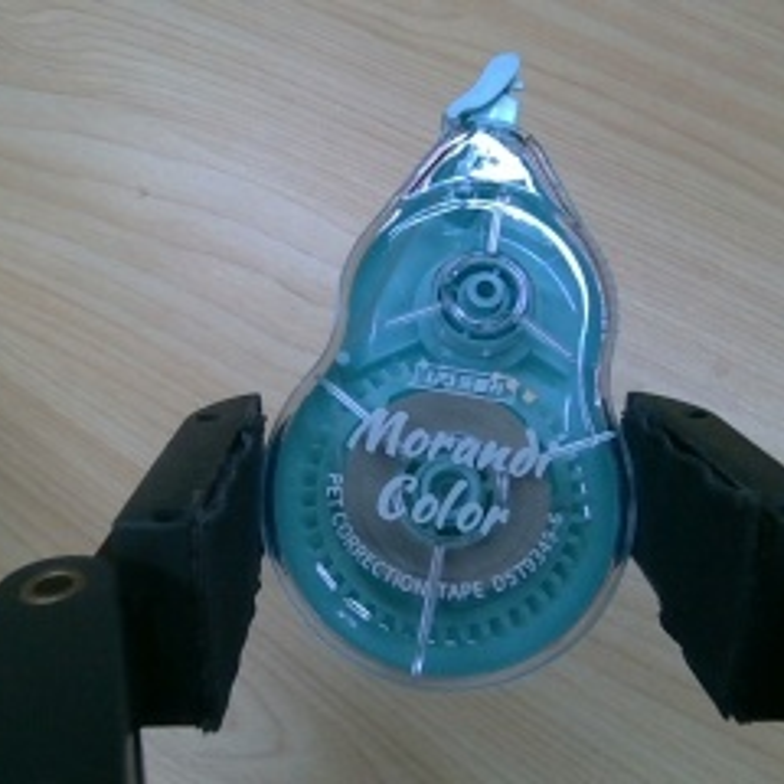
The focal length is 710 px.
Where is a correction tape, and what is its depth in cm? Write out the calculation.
Pixel: (452, 524)
Opposite edges: (311, 370), (605, 370)
Apparent size = 605 - 311 = 294 px
Physical size ≈ 3.7 cm
Distance from the camera = focal length × physical size / apparent size = 710 × 3.7 / 294 = 8.9 cm
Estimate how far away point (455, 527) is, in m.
0.09
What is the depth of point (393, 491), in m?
0.09
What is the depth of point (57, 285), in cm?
22.1
